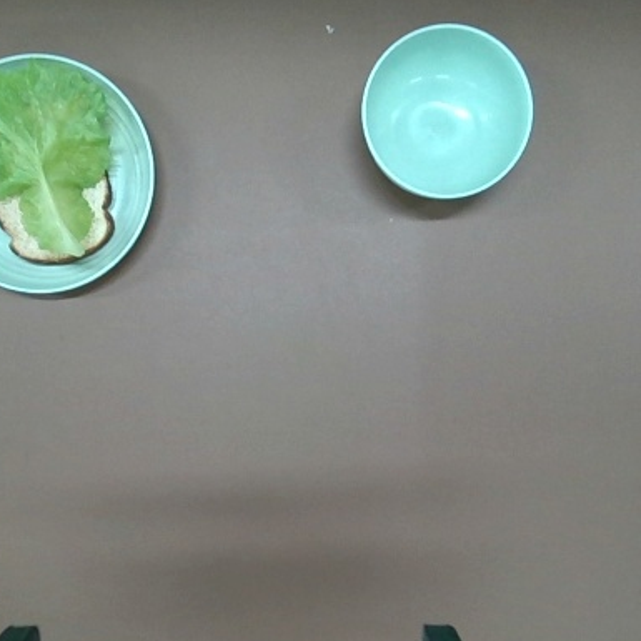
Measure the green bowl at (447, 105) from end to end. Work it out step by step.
Actual size: about 13.5 cm
Opposite edges: (447, 24), (447, 198)
Size in pixels = 198 - 24 = 174 px
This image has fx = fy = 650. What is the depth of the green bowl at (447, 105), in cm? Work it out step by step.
Depth = focal length * actual size / size in pixels = 650 * 13.5 / 174 = 50.4 cm
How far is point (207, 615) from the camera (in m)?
0.596
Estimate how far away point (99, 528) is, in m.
0.592
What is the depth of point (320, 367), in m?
0.576
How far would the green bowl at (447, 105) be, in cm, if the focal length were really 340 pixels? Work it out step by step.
Depth = focal length * actual size / size in pixels = 340 * 13.5 / 174 = 26.4 cm
